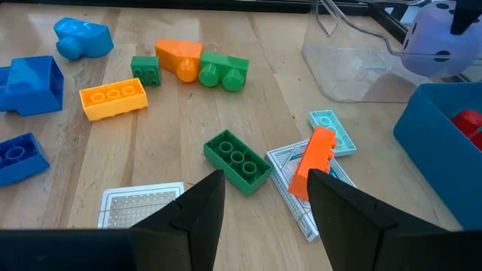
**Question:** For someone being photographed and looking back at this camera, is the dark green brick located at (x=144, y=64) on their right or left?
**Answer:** Right.

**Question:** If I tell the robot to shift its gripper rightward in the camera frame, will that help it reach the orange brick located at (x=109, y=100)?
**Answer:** No.

